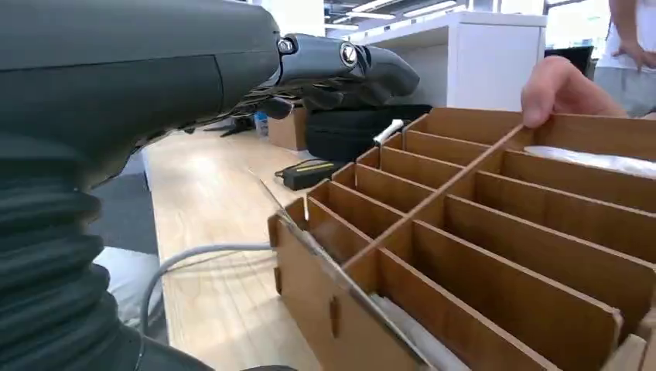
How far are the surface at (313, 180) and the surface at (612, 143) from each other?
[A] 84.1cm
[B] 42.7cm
B
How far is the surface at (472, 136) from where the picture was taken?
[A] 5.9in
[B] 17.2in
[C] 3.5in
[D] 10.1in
D
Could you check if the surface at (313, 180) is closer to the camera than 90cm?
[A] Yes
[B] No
A
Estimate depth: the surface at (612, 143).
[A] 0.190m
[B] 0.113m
A
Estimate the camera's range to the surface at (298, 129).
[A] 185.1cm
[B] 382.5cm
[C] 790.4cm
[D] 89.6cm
D
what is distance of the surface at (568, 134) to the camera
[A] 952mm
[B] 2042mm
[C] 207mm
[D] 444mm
C
